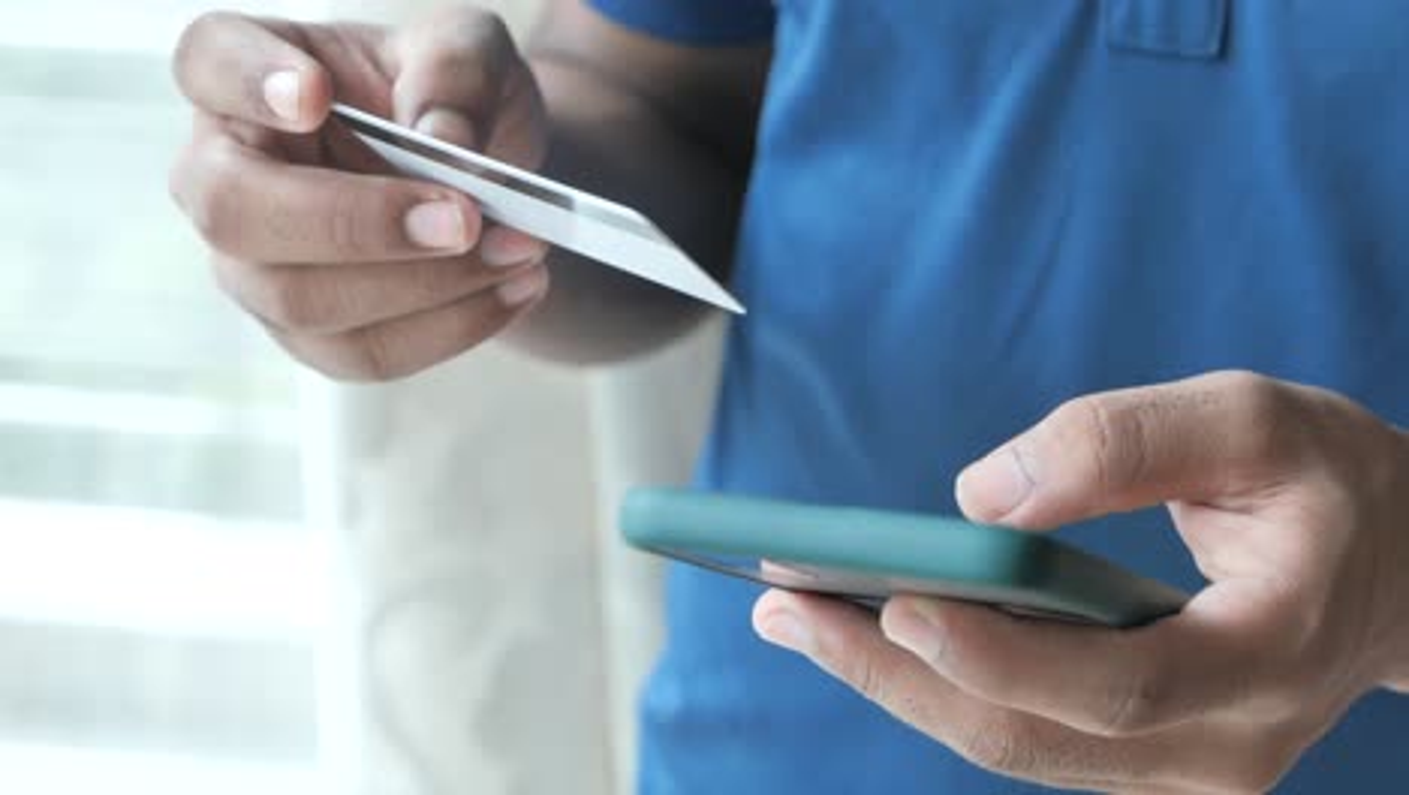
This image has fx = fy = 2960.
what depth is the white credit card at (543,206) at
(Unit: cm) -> Maybe 55.9 cm.
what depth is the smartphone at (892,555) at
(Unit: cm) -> Maybe 45.3 cm.
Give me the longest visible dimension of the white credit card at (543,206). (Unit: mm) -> Somewhere around 87 mm.
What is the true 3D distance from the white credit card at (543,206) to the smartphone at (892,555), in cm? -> Around 13.6 cm.
